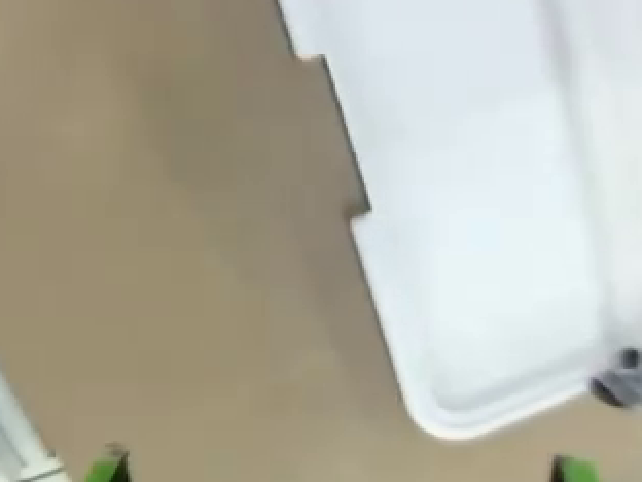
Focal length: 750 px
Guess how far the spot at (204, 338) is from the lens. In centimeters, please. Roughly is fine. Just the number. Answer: 47
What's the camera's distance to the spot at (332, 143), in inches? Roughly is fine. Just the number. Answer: 17
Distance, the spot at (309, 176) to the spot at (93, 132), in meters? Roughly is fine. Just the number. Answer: 0.13
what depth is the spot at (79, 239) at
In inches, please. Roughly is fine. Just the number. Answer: 17
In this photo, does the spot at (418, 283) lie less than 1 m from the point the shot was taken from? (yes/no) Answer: yes
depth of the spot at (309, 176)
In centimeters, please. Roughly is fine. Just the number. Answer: 45
